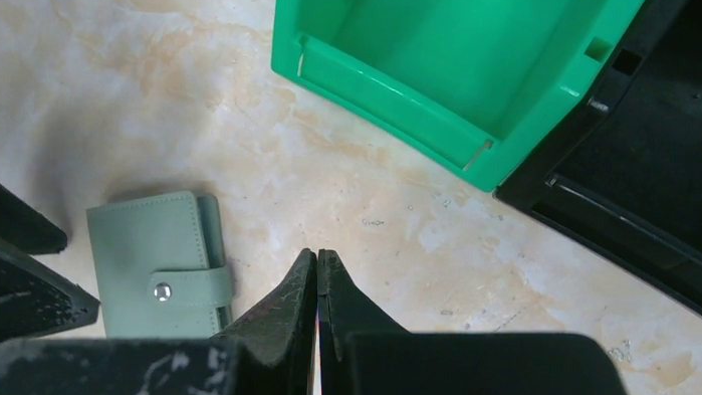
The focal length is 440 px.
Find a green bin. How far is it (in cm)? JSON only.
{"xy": [454, 44], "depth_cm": 22.3}
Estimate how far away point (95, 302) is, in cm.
20.4
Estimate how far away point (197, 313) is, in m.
0.238
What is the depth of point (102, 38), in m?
0.262
